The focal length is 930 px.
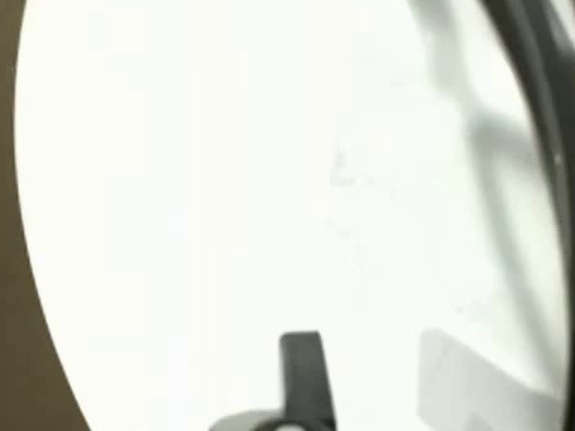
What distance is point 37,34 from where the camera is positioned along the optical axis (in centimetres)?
26.6

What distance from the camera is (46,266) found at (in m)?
0.28

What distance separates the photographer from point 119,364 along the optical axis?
0.27 metres

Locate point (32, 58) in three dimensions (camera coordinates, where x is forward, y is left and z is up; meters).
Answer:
(0.269, 0.073, 0.044)

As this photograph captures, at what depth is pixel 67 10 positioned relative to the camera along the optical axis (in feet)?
0.85

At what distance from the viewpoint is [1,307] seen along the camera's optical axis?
43.0cm

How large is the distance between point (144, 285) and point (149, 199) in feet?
0.08

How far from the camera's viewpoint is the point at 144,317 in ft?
0.88

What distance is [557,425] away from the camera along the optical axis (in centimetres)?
16.4

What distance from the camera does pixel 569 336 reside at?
0.16 metres

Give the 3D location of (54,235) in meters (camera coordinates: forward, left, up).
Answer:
(0.280, 0.070, -0.006)

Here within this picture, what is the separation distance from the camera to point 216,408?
25.2 centimetres

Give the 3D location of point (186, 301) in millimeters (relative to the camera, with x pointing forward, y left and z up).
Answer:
(260, 29, -24)
